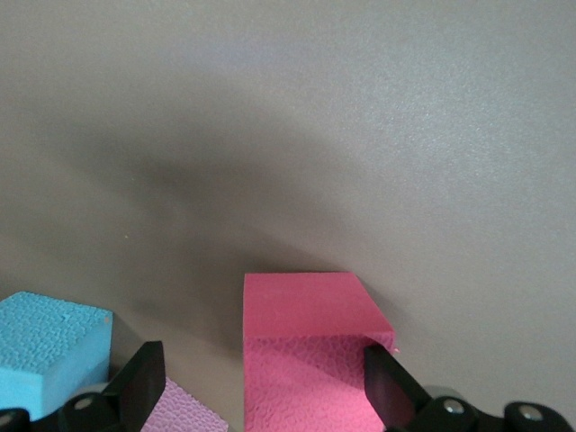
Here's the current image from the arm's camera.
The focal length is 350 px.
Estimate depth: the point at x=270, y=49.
6.5 inches.
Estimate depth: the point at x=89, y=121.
7.1 inches.
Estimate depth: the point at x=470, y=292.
7.3 inches.
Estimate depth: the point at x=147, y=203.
7.5 inches.
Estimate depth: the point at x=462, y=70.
6.3 inches.
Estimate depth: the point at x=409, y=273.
7.3 inches.
